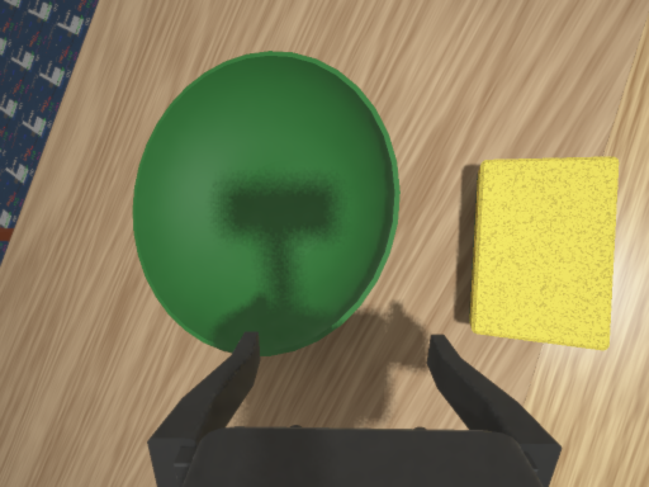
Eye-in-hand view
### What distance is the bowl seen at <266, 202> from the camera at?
27.4 cm or so.

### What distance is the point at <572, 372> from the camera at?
20.4 cm or so.

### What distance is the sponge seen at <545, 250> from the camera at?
18.6 cm or so.

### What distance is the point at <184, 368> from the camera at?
30.1 cm or so.

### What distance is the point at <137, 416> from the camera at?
31.7 cm or so.

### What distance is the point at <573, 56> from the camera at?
20.9 cm or so.

